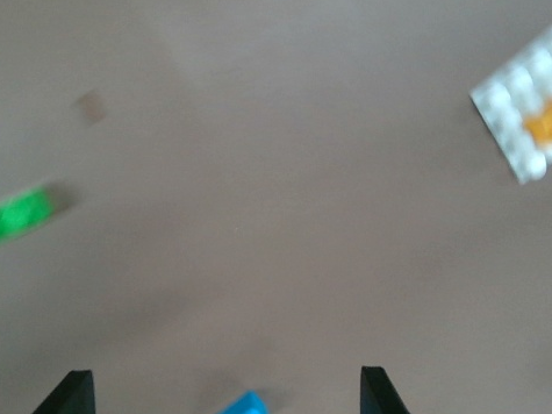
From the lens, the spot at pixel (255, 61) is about 0.481 metres away.
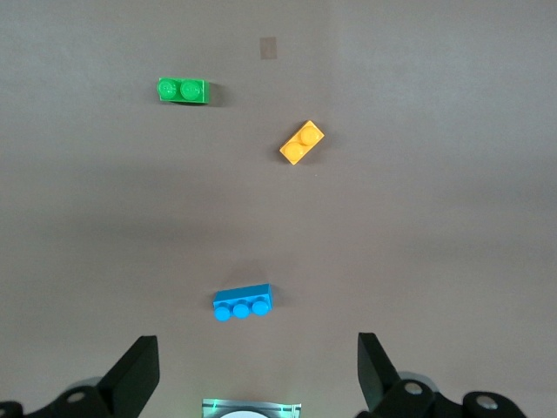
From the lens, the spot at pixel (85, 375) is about 0.656 metres away.
